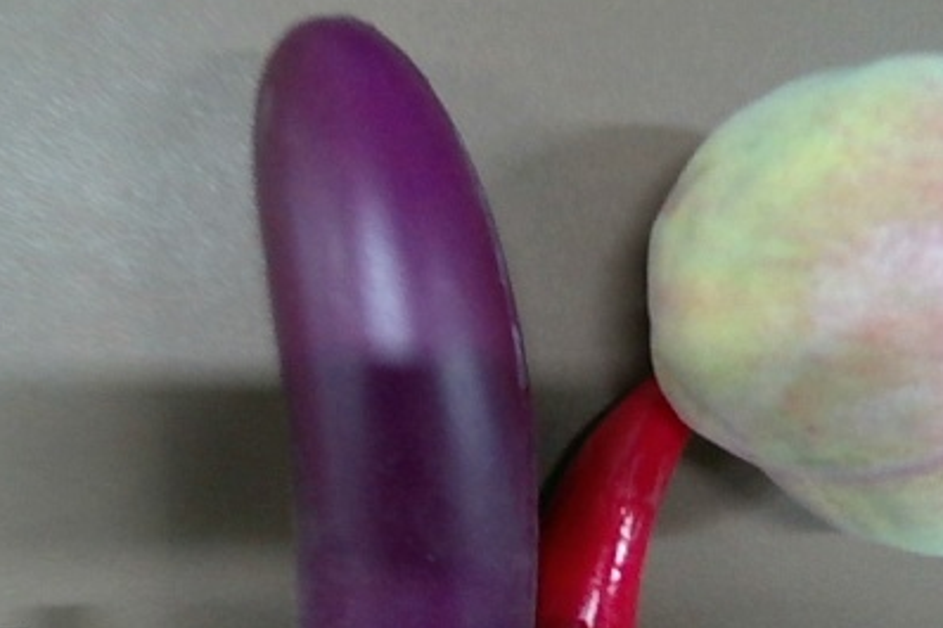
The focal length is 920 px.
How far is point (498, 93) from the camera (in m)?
0.174
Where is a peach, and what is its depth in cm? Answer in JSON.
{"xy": [889, 311], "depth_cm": 11.9}
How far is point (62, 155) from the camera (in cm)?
16.2
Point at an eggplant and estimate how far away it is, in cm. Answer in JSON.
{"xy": [392, 513], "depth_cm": 12.9}
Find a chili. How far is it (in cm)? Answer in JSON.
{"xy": [593, 603], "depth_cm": 15.8}
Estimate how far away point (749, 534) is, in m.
0.183
